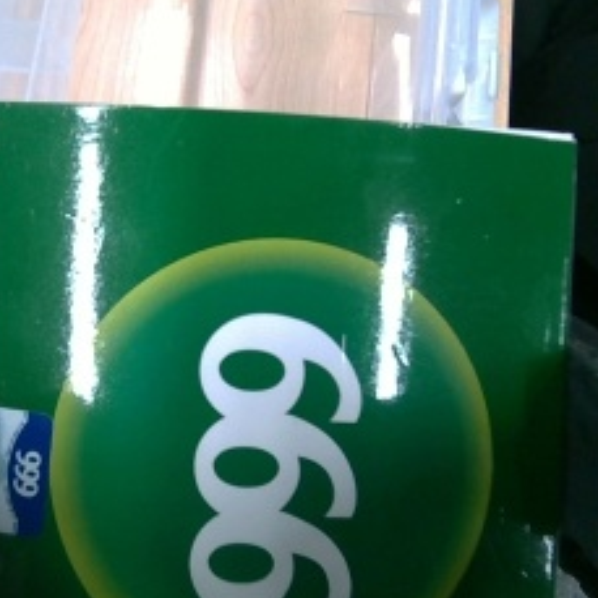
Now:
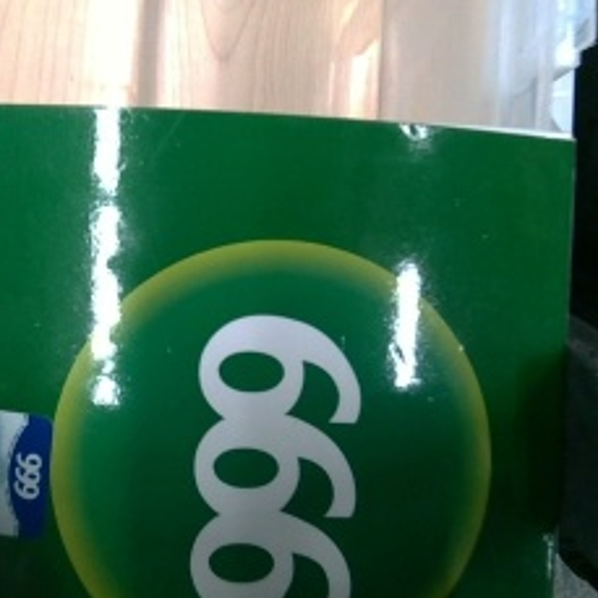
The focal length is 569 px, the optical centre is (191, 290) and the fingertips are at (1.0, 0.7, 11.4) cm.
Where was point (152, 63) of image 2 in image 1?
[195, 93]
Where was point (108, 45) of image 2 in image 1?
[162, 79]
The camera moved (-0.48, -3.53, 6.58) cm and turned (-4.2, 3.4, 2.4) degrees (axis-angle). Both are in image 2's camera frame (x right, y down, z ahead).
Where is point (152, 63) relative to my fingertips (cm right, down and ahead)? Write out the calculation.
In image 1: (195, 93)
Lens distortion: small
Corrected for the turn = (195, 93) rotated by (4.2, -3.4, -2.4) degrees = (151, 45)
Shift in y = 45 - 63 = -18 px
Pixels from centre = 45 - 290 = -245 px
Depth = (focal length * move down - pixels from centre * move ahead) / shift = (569 * (-3.53) - (-245) * 6.58) / (-18) = (-2008.57 - (-1612.1)) / (-18) = -396.47 / (-18) = 22.0 cm
Right of the camera = (x - centre x) * depth / focal length = (152 - 191) * 22.0 / 569 = -1.5 cm
Down from the camera = (y - centre y) * depth / focal length = (63 - 290) * 22.0 / 569 = -8.8 cm
From the fingertips = (right, down, depth) - fingertips = (-1.5, -8.8, 22.0) - (1.0, 0.7, 11.4) = (-2.5, -9.5, 10.6) cm
Between the fingers? no
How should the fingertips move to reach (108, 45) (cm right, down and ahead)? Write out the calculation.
In image 1: (162, 79)
Lens distortion: small
Corrected for the turn = (162, 79) rotated by (4.2, -3.4, -2.4) degrees = (117, 31)
Shift in y = 31 - 45 = -14 px
Pixels from centre = 31 - 290 = -259 px
Depth = (focal length * move down - pixels from centre * move ahead) / shift = (569 * (-3.53) - (-259) * 6.58) / (-14) = (-2008.57 - (-1704.22)) / (-14) = -304.35 / (-14) = 21.7 cm
Right of the camera = (x - centre x) * depth / focal length = (108 - 191) * 21.7 / 569 = -3.2 cm
Down from the camera = (y - centre y) * depth / focal length = (45 - 290) * 21.7 / 569 = -9.3 cm
From the fingertips = (right, down, depth) - fingertips = (-3.2, -9.3, 21.7) - (1.0, 0.7, 11.4) = (-4.2, -10.0, 10.3) cm
Between the fingers? no
